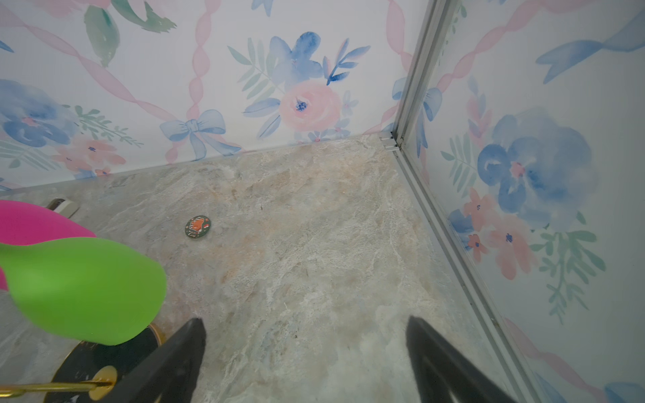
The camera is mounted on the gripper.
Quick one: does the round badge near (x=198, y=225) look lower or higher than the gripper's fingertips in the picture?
Higher.
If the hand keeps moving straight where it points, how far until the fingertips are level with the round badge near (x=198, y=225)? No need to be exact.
0.32 m.
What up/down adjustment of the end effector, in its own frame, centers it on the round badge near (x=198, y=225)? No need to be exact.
Down 0.16 m.
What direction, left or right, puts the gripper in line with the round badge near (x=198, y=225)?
Left.
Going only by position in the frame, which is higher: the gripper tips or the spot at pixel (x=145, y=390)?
The gripper tips.
